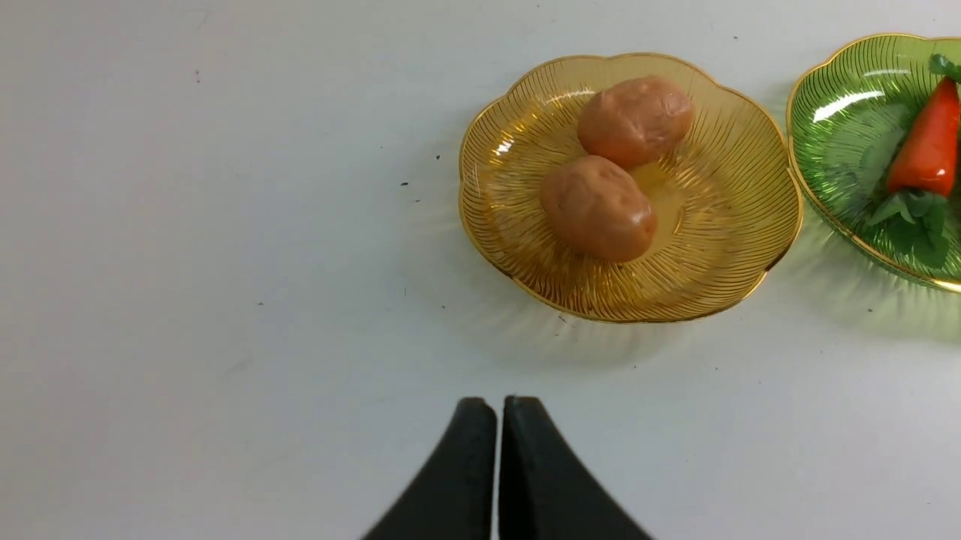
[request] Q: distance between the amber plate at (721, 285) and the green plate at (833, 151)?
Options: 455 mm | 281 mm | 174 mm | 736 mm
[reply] 174 mm
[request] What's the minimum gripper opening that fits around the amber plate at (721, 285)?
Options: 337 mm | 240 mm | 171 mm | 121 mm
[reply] 240 mm
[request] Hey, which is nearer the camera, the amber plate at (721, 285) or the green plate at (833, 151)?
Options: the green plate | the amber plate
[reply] the amber plate
